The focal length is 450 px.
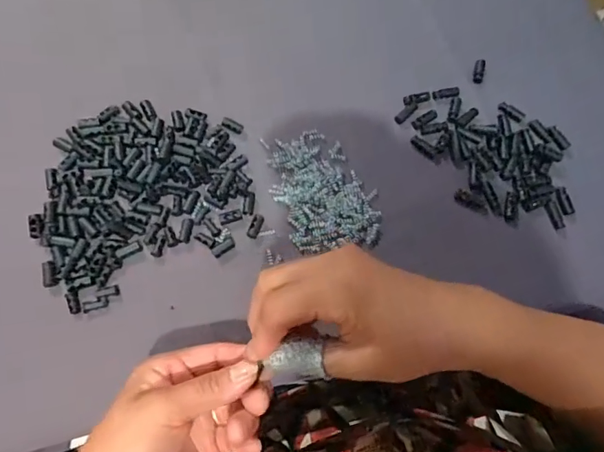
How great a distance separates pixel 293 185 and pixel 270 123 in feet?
0.23

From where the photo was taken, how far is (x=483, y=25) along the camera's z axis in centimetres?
60.3

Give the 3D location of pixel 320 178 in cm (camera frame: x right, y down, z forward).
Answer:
(1.6, -4.1, 39.2)

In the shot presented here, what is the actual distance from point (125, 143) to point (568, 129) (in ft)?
1.69

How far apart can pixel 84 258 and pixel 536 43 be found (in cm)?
57.6

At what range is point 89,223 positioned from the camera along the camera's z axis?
14.32 inches

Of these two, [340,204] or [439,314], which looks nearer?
[439,314]

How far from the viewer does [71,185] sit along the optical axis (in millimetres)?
374

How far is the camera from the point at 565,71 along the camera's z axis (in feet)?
1.82

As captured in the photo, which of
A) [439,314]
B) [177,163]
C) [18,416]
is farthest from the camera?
[18,416]

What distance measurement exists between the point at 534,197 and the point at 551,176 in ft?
0.10

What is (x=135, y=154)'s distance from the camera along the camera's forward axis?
387 mm

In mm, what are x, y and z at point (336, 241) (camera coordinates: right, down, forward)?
(28, 12, 371)

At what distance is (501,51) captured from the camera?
60.1 cm

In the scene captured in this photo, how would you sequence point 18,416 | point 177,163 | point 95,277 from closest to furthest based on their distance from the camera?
point 95,277 → point 177,163 → point 18,416

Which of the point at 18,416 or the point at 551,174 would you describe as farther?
the point at 18,416

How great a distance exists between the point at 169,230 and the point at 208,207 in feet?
0.12

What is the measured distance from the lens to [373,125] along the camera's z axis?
42.6 cm

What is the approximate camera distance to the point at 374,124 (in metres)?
0.43

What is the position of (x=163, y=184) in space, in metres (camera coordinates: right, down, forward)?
(-0.114, -0.035, 0.377)

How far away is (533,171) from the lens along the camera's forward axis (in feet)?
1.34

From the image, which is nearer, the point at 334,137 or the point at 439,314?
the point at 439,314

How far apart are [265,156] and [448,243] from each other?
0.583 ft
